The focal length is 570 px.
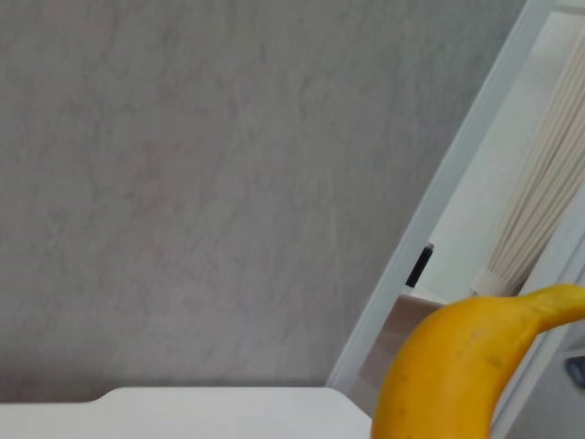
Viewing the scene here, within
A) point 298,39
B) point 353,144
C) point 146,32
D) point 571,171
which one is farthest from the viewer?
point 571,171

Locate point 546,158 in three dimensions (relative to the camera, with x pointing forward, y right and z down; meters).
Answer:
(1.533, 0.676, -0.162)

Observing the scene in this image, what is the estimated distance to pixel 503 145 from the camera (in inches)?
64.71

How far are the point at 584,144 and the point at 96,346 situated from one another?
1357 mm

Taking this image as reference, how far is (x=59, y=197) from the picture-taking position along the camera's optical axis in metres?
0.449

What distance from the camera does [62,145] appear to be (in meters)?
0.434

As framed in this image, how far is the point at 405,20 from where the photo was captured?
1.983 ft

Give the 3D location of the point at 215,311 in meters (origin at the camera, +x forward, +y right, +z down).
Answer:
(0.615, -0.083, 0.100)

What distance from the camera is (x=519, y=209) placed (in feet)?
5.140

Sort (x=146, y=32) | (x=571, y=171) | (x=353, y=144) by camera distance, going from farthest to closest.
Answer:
(x=571, y=171) → (x=353, y=144) → (x=146, y=32)

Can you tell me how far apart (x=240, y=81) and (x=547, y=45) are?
1388 millimetres

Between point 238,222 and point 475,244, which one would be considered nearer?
point 238,222

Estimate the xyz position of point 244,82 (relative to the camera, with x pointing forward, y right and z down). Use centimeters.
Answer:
(51.3, -4.3, -12.4)

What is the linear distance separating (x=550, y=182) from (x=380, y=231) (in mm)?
957

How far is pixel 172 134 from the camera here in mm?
489

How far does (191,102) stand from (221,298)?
22.4 cm

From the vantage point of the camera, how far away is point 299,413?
27.06 inches

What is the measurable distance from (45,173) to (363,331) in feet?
1.725

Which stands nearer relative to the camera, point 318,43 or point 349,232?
point 318,43

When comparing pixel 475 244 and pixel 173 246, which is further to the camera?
pixel 475 244

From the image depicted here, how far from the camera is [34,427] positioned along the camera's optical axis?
44.0 cm

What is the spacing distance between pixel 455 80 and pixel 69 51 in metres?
0.468

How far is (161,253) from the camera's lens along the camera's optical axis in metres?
0.535
